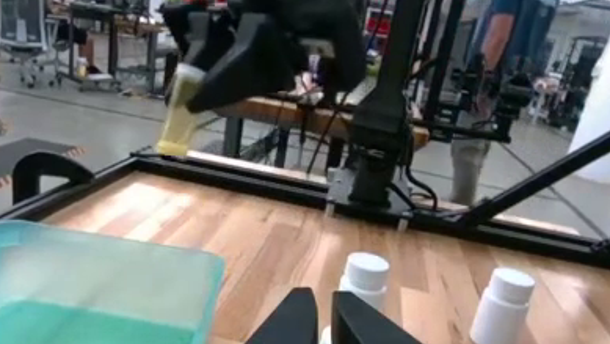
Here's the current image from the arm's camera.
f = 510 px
Which way and how far, horizontally and vertically, to line the fingers up with the small yellowish bottle located at (181, 121) (cm)? -> 8.1 centimeters left and 0.5 centimeters up should do it.
sideways move needed to align with the white bottle located at (502, 311) (cm)? -> Maybe 18.7 centimeters right.
how far forward must the claw go to be level with the small yellowish bottle located at (181, 121)
Give it in cm. -> 26.3 centimeters or so.
how far forward along the gripper's axis is the white bottle located at (502, 311) relative to the finger tips
Give it in cm. -> 30.7 centimeters in the pointing direction.
